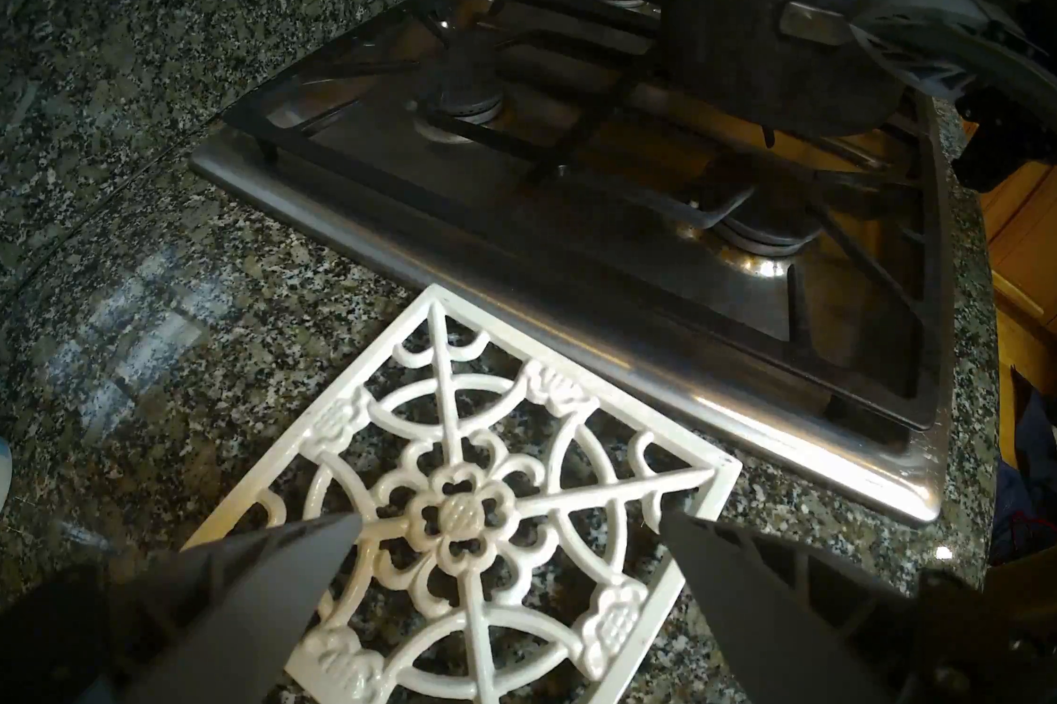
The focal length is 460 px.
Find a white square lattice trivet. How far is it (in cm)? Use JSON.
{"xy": [348, 678], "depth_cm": 15.5}
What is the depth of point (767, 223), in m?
0.256
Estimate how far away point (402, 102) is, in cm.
30.9
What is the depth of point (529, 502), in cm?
18.4
